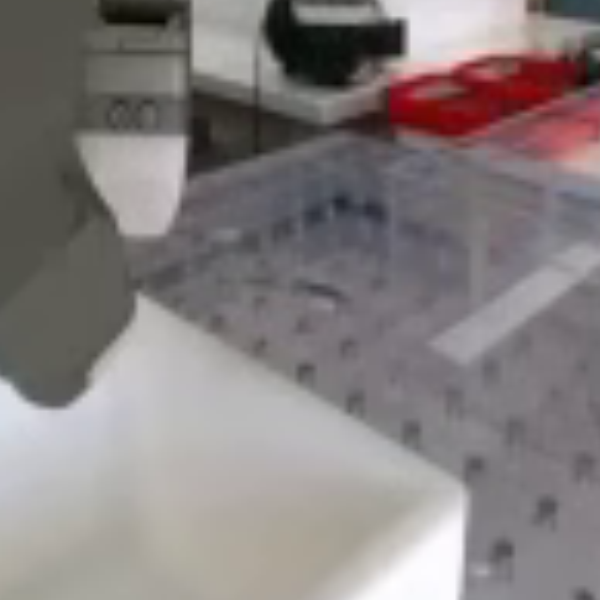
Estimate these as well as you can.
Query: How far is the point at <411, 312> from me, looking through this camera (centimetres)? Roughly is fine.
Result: around 40 centimetres
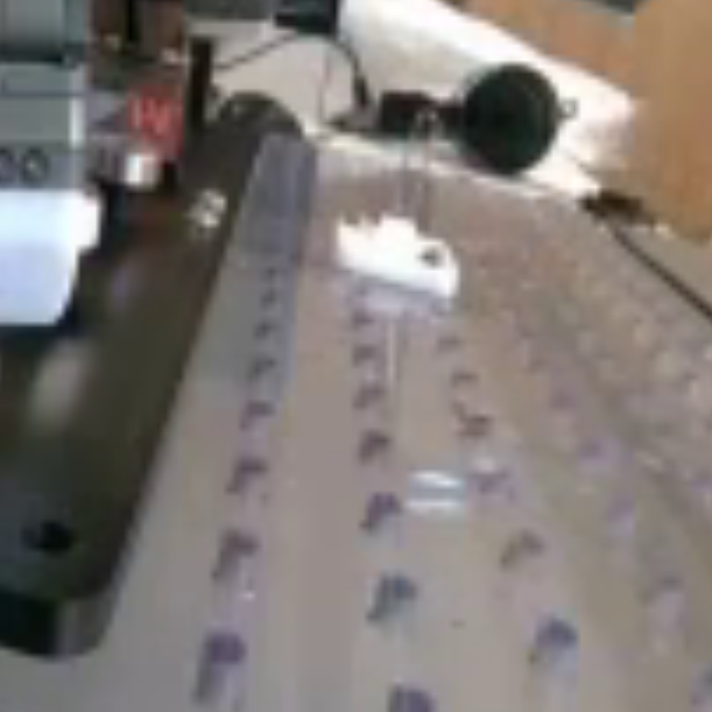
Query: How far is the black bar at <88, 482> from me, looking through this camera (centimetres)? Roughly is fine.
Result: around 14 centimetres
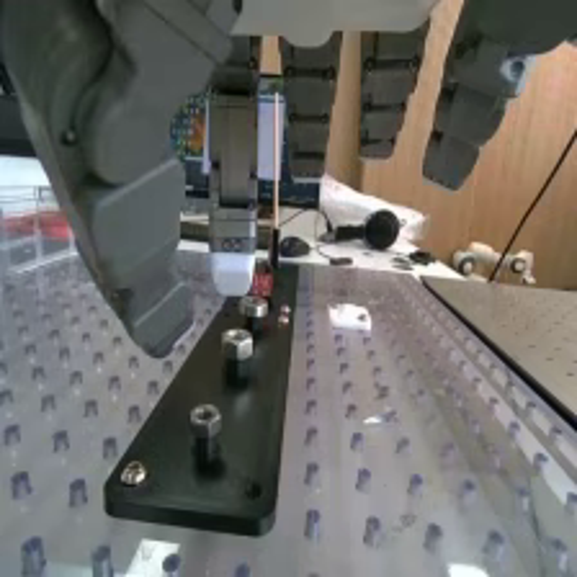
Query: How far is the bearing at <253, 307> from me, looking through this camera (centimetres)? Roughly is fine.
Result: around 28 centimetres
